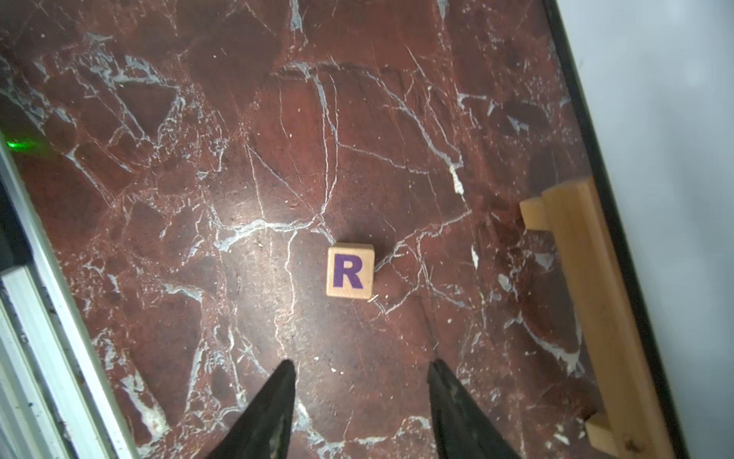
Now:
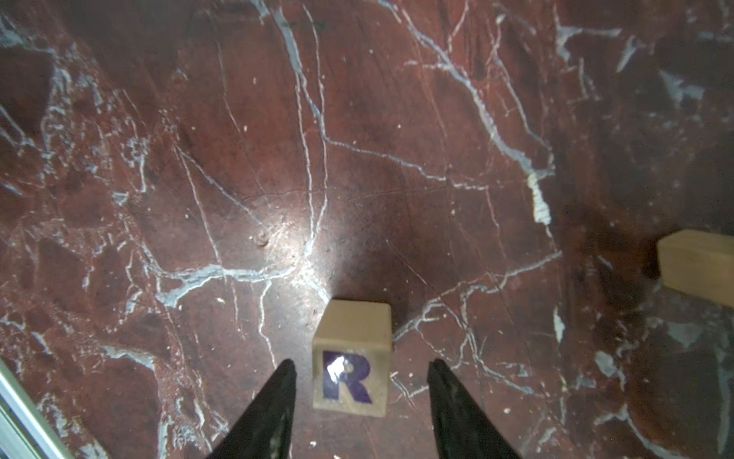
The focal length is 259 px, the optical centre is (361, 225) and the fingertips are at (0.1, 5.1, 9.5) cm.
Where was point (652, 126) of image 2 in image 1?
[508, 142]
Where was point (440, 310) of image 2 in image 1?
[404, 248]
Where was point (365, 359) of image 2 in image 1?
[359, 258]
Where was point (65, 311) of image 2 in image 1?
[140, 256]
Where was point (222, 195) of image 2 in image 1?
[271, 174]
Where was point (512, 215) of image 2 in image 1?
[442, 189]
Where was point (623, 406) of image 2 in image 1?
[519, 312]
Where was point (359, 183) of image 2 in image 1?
[356, 168]
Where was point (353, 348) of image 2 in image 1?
[353, 251]
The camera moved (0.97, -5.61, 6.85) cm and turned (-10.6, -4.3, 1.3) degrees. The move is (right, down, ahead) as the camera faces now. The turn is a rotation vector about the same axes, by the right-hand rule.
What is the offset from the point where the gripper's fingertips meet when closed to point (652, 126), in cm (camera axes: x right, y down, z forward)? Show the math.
In image 1: (508, 142)
Lens distortion: small
Without the rotation = (508, 142) rotated by (10.6, 4.3, -1.3) degrees = (546, 75)
Disparity in x = 546 - 652 = -106 px
Pixels from centre = 546 - 361 = 185 px
Depth = (focal length * move right - pixels from centre * move ahead) / disparity = (259 * 0.97 - 185 * 6.85) / (-106) = (251.23 - 1267.25) / (-106) = -1016.02 / (-106) = 9.6 cm
Right of the camera: about 10.9 cm
Down from the camera: about -3.4 cm
From the fingertips = (right, down, depth) - fingertips = (10.9, -3.4, 9.6) - (0.1, 5.1, 9.5) = (10.8, -8.5, 0.1) cm
Would the fingertips close on that exact spot? no
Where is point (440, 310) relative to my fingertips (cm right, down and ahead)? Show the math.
In image 1: (404, 248)
Lens distortion: small
Without the rotation = (404, 248) rotated by (10.6, 4.3, -1.3) degrees = (424, 199)
Disparity in y = 199 - 310 = -111 px
Pixels from centre = 199 - 225 = -26 px
Depth = (focal length * move down - pixels from centre * move ahead) / disparity = (259 * (-5.61) - (-26) * 6.85) / (-111) = (-1452.99 - (-178.1)) / (-111) = -1274.89 / (-111) = 11.5 cm
Right of the camera: about 3.5 cm
Down from the camera: about 3.5 cm
From the fingertips = (right, down, depth) - fingertips = (3.5, 3.5, 11.5) - (0.1, 5.1, 9.5) = (3.4, -1.6, 2.0) cm
Would the fingertips close on that exact spot? no
